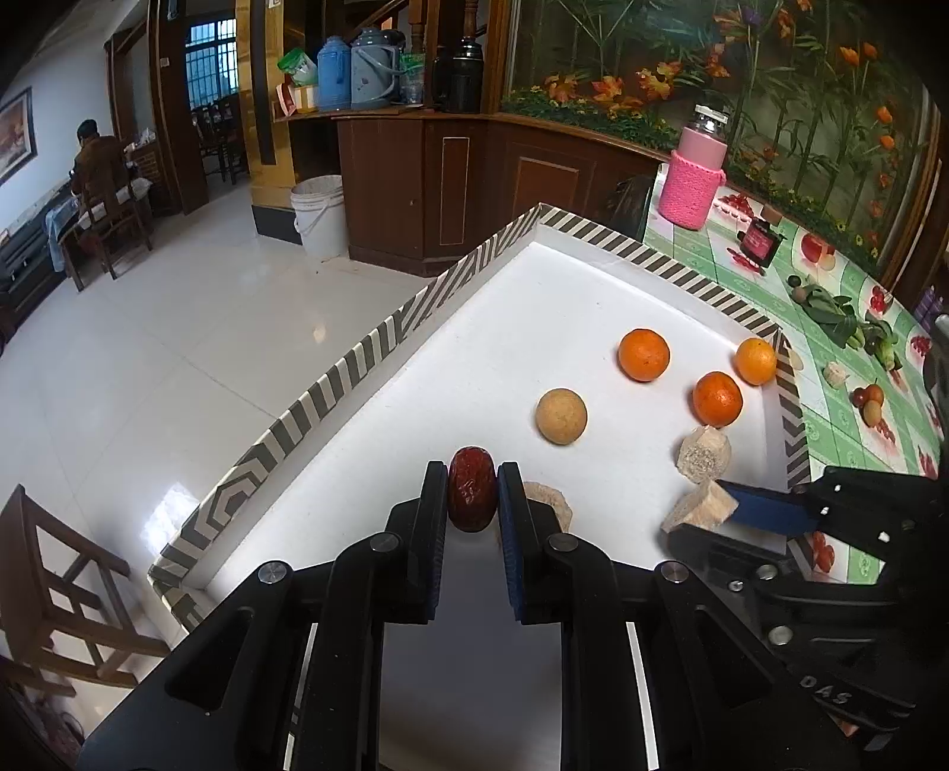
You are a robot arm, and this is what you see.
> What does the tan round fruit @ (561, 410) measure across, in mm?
It's about 24 millimetres across.
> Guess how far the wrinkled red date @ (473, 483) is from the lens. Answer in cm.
The camera is 11.2 centimetres from the wrinkled red date @ (473, 483).
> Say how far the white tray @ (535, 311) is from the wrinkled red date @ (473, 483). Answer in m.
Somewhere around 0.142 metres.
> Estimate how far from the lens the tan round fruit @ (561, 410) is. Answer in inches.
Somewhere near 6.0 inches.
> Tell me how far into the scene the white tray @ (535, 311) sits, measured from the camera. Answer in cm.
Roughly 22.4 centimetres from the viewpoint.
